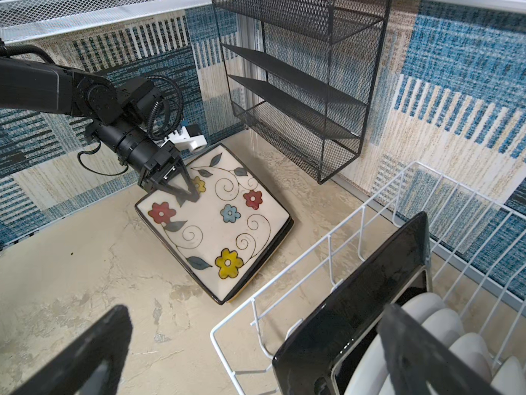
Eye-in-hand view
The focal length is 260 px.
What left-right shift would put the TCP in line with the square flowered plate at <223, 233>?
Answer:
Left: 2.6 in.
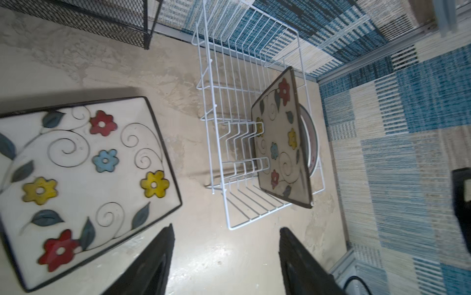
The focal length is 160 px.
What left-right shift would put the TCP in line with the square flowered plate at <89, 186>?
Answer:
Left: 8.1 in.
